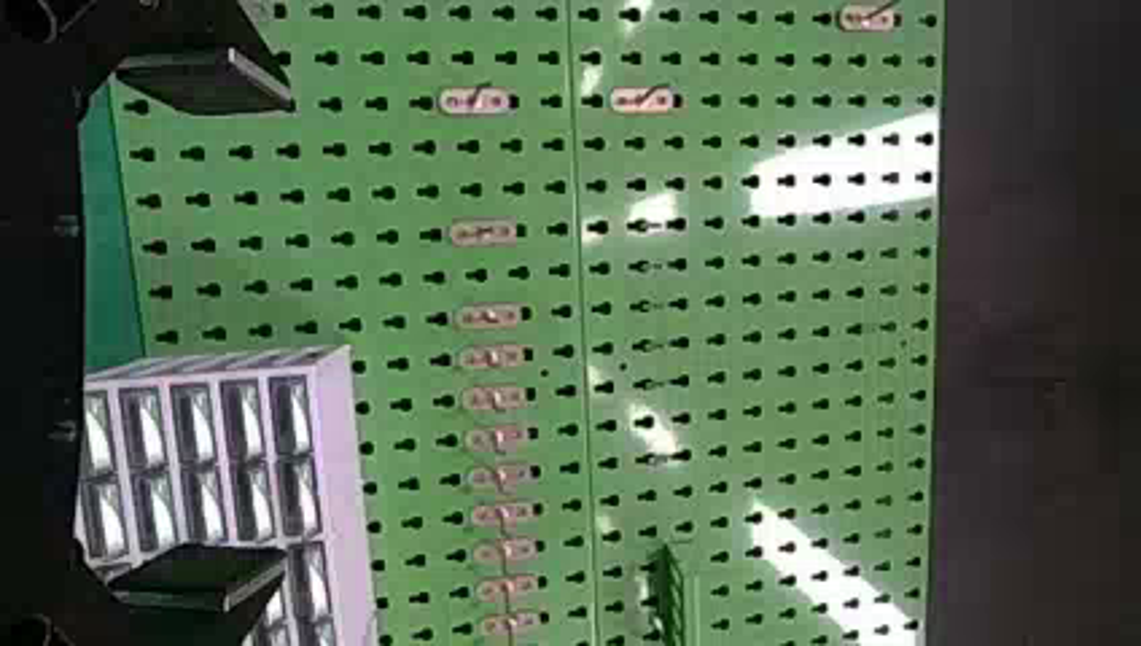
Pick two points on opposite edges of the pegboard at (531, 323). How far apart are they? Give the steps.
Actual size ≈ 98.7 cm
Opposite edges: (143, 323), (932, 323)
Size in pixels = 932 - 143 = 789 px
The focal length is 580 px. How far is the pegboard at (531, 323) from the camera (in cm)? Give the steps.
Depth = focal length · actual size / size in pixels = 580 · 98.7 / 789 = 72.6 cm
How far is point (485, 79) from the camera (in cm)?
66.7
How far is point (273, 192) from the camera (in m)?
0.64
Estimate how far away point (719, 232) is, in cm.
73.2
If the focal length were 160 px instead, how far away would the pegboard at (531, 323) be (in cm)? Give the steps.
Depth = focal length · actual size / size in pixels = 160 · 98.7 / 789 = 20.0 cm
